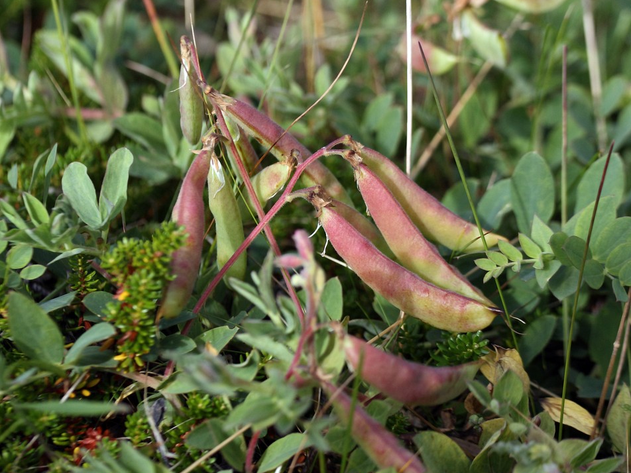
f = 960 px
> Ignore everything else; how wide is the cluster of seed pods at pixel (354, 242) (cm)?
6.1 centimetres
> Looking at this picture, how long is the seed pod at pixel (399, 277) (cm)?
4.6 centimetres
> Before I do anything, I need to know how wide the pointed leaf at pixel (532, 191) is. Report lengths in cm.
1.1 centimetres
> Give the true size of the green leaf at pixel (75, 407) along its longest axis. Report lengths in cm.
2.2 centimetres
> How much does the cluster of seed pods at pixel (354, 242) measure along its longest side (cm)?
9.2 centimetres
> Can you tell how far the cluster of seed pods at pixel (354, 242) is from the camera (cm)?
20.7 centimetres
